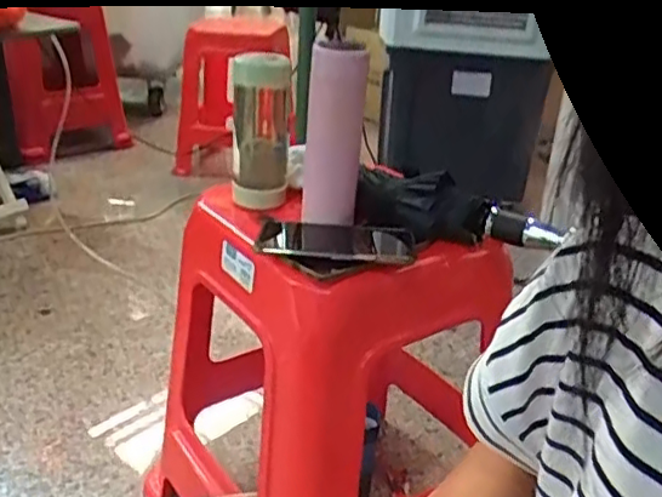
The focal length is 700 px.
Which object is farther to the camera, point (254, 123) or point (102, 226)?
point (102, 226)

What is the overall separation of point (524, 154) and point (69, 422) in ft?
3.858

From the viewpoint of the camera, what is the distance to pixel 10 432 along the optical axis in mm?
1123

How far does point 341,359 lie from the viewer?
2.302 feet

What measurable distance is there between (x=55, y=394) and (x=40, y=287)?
323 mm

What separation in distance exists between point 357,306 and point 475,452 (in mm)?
281

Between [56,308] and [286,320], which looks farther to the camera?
[56,308]

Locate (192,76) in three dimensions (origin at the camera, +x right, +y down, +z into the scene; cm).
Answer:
(-35.4, -43.8, 179.7)

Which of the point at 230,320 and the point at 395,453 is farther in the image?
the point at 230,320

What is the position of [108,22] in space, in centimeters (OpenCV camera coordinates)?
(-59.0, -60.0, 186.7)

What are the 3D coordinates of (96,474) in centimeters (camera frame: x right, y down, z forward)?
(-35.7, 34.4, 107.1)

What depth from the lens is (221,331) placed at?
4.502 ft

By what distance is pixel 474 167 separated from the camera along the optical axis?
1653mm

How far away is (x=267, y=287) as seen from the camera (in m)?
0.721

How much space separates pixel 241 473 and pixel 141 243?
73.9 centimetres

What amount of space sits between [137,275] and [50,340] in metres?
0.267

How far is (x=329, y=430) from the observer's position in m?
0.711

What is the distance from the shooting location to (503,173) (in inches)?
66.54

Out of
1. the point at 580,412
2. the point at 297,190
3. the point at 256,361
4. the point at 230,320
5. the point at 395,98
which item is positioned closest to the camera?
the point at 580,412

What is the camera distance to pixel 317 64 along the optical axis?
26.54 inches

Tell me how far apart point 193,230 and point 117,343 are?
0.591 meters

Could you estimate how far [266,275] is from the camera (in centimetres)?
71.4

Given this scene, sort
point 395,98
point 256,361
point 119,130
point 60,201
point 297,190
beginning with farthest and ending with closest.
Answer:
point 119,130, point 60,201, point 395,98, point 256,361, point 297,190
